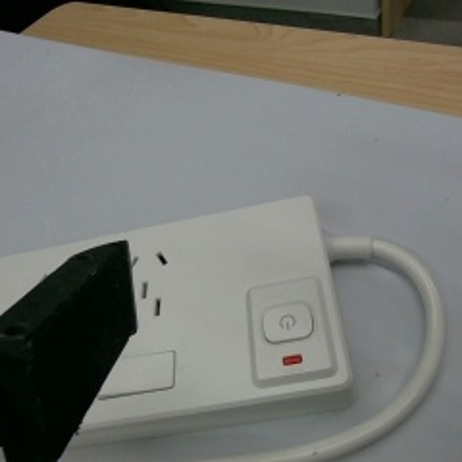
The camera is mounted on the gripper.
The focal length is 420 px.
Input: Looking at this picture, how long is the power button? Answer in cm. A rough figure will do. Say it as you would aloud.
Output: two centimetres
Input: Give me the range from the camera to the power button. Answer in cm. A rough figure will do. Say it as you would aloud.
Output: fifteen centimetres
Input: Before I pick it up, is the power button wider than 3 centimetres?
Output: no
